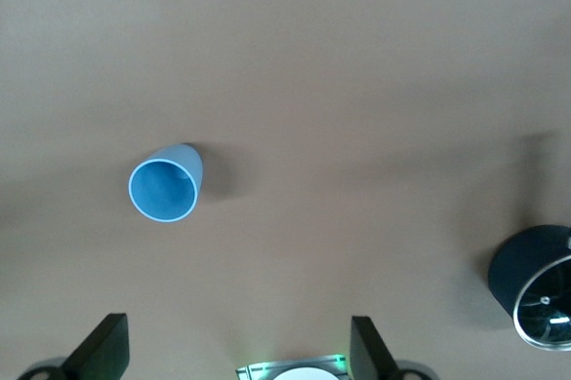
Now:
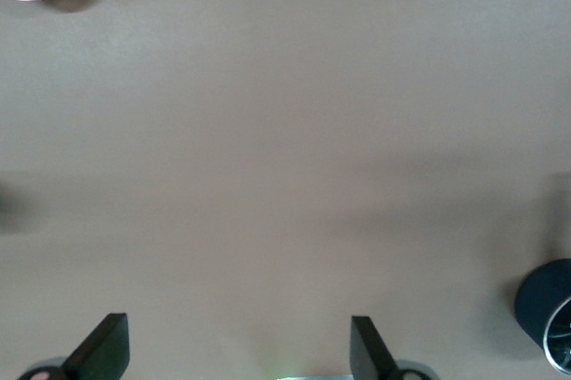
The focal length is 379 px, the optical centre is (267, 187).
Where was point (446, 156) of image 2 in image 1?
[404, 125]
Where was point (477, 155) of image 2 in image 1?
[439, 121]
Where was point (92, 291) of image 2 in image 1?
[43, 296]
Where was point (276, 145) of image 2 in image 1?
[212, 129]
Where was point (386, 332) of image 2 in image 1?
[354, 313]
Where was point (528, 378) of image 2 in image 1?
[506, 344]
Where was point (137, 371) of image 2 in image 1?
hidden
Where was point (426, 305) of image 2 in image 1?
[394, 283]
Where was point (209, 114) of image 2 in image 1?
[132, 101]
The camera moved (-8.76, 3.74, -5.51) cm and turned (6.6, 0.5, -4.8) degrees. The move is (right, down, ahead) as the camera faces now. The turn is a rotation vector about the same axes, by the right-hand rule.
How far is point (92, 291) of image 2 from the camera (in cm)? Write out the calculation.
In image 1: (43, 296)
Lens distortion: small
Without the rotation = (43, 296) rotated by (-6.6, -0.5, 4.8) degrees = (19, 325)
Shift in x = 19 - 92 = -73 px
Pixels from centre = 19 - 267 = -248 px
Depth = (focal length * move right - pixels from centre * move ahead) / shift = (379 * (-8.76) - (-248) * (-5.51)) / (-73) = (-3320.04 - 1366.48) / (-73) = -4686.52 / (-73) = 64.2 cm
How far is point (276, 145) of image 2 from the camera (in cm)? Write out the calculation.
In image 1: (212, 129)
Lens distortion: small
Without the rotation = (212, 129) rotated by (-6.6, -0.5, 4.8) degrees = (212, 169)
Shift in x = 212 - 276 = -64 px
Pixels from centre = 212 - 267 = -55 px
Depth = (focal length * move right - pixels from centre * move ahead) / shift = (379 * (-8.76) - (-55) * (-5.51)) / (-64) = (-3320.04 - 303.05) / (-64) = -3623.09 / (-64) = 56.6 cm
